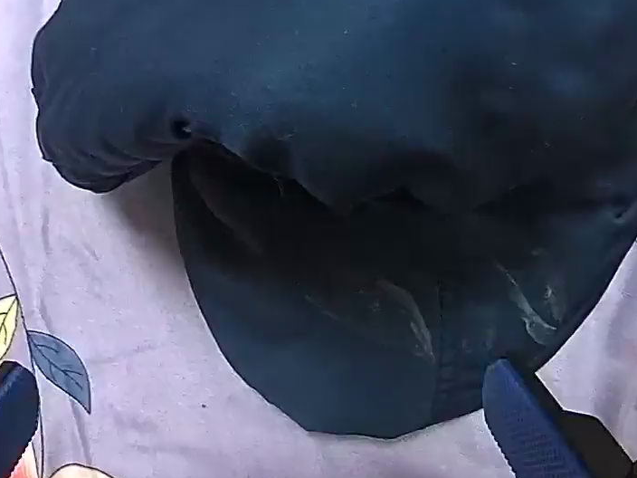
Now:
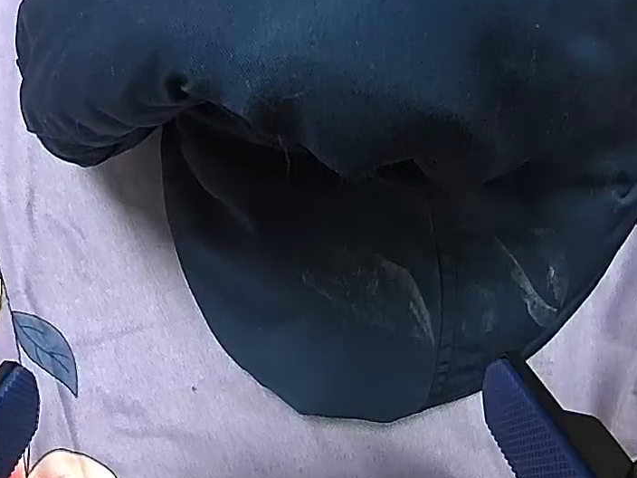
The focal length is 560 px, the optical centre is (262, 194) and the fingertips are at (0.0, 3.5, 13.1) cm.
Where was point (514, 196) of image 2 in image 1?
[511, 219]
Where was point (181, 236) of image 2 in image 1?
[191, 259]
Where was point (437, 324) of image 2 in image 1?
[438, 343]
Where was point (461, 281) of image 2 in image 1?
[460, 301]
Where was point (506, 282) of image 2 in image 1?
[504, 302]
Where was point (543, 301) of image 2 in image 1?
[541, 319]
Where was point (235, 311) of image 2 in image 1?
[243, 331]
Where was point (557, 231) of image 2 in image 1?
[554, 251]
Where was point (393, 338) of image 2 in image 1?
[395, 356]
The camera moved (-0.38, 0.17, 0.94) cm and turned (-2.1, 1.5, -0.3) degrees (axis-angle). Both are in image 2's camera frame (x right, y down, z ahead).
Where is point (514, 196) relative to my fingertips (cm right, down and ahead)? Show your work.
In image 1: (511, 219)
Lens distortion: significant, but it mostly cancels in the depth
Without the rotation = (511, 219) rotated by (2.1, -1.5, 0.3) degrees = (493, 200)
Parallax in x = 493 - 514 = -21 px
Pixels from centre = 493 - 262 = 231 px
Depth = (focal length * move right - pixels from centre * move ahead) / parallax = (560 * (-0.38) - 231 * 0.94) / (-21) = (-212.8 - 217.14) / (-21) = -429.94 / (-21) = 20.5 cm
Right of the camera: about 9.9 cm
Down from the camera: about 0.1 cm
Offset = (right, down, depth) - fingertips = (9.9, 0.1, 20.5) - (0.0, 3.5, 13.1) = (9.9, -3.4, 7.4) cm
Would closing now pinch that exact spot? no
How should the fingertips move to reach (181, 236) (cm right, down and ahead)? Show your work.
In image 1: (191, 259)
Lens distortion: small
Without the rotation = (191, 259) rotated by (2.1, -1.5, 0.3) degrees = (176, 238)
Parallax in x = 176 - 181 = -5 px, too small to triangulate
Estimated depth: about 28.0 cm
Right of the camera = (x - centre x) * depth / focal length = (181 - 262) * 28.0 / 560 = -4.0 cm
Down from the camera = (y - centre y) * depth / focal length = (236 - 194) * 28.0 / 560 = 2.1 cm
Offset = (right, down, depth) - fingertips = (-4.0, 2.1, 28.0) - (0.0, 3.5, 13.1) = (-4.0, -1.4, 14.9) cm
Would closing now pinch that exact spot? no
